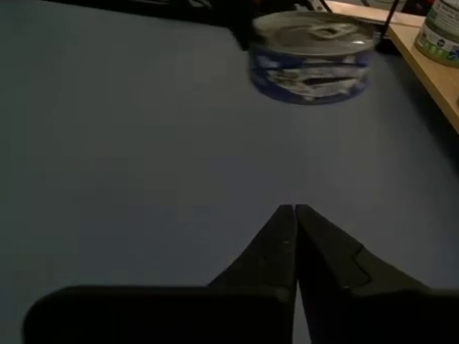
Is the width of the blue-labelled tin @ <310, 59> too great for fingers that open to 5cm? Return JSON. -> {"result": true}
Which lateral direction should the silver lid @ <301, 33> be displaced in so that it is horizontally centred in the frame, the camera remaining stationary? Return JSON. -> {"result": "left"}
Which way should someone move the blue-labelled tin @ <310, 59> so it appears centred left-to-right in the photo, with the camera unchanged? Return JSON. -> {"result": "left"}
